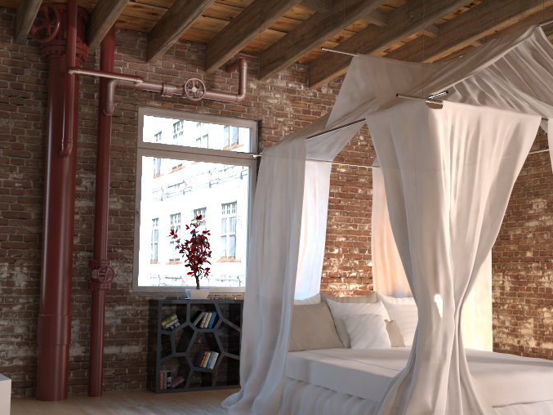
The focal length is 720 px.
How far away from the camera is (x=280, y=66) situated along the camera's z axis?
7.09 metres

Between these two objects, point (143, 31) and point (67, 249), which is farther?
point (143, 31)

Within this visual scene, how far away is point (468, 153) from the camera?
4.17m

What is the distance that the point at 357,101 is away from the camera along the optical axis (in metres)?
5.45

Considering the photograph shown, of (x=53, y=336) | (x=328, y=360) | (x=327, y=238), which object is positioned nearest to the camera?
(x=328, y=360)

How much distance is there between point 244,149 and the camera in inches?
295

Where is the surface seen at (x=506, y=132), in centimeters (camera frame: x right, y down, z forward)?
(139, -45, 432)

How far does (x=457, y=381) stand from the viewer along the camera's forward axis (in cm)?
396

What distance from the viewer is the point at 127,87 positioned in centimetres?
691

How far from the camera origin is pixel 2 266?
6298 mm

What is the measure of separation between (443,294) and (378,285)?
252 cm

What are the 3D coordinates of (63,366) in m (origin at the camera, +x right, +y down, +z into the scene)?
(-1.80, 1.35, 6.17)

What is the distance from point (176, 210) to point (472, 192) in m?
3.66

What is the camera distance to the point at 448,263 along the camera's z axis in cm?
397

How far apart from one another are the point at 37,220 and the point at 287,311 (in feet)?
8.35

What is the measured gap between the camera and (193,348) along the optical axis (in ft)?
22.9

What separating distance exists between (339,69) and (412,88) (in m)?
2.48

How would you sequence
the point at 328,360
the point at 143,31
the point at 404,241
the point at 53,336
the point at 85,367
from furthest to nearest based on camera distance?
1. the point at 143,31
2. the point at 85,367
3. the point at 53,336
4. the point at 328,360
5. the point at 404,241

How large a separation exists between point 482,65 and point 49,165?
3.78 m

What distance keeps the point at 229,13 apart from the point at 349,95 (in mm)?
1797

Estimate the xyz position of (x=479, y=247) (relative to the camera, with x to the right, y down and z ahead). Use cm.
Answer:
(121, 24, 422)

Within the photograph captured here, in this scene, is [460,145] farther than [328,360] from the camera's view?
No

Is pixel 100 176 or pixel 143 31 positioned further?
pixel 143 31
